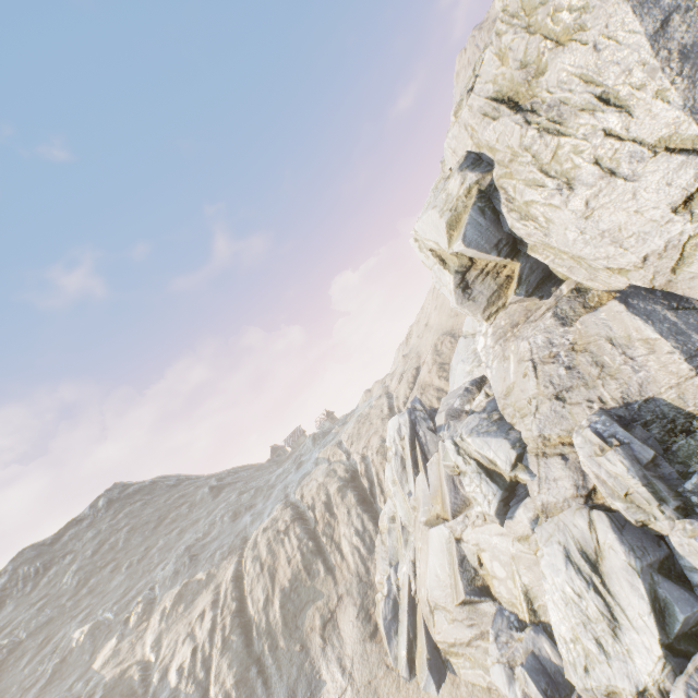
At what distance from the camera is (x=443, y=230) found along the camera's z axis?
2089cm

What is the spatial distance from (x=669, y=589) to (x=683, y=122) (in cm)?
1474

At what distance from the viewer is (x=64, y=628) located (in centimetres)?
5578

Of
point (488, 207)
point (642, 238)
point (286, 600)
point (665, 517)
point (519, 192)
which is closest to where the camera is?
point (665, 517)

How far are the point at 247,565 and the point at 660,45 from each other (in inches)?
1966

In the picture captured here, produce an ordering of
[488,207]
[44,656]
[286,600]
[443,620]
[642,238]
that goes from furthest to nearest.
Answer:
[44,656] → [286,600] → [443,620] → [488,207] → [642,238]

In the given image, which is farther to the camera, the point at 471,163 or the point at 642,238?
the point at 471,163

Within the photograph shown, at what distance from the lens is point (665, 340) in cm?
1323

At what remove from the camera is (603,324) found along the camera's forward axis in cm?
1539

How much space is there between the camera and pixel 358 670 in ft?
76.1

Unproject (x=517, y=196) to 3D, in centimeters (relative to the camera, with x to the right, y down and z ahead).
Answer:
(824, -744, 1706)

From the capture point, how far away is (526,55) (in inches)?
558

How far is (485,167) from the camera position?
18.1 m

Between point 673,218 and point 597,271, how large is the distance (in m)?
3.79

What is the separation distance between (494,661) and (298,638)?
18.6m

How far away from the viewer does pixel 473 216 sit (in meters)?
18.7

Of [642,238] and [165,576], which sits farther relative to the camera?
[165,576]

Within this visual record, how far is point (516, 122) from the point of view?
50.2 feet

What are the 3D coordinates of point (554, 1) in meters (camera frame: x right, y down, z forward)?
(7.38, -12.46, 12.52)

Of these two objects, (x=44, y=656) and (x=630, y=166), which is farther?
(x=44, y=656)

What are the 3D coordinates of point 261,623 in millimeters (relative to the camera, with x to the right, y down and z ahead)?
(-7920, 24745, 31484)

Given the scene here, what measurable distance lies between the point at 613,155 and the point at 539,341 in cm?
871

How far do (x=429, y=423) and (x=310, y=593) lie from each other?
776 inches
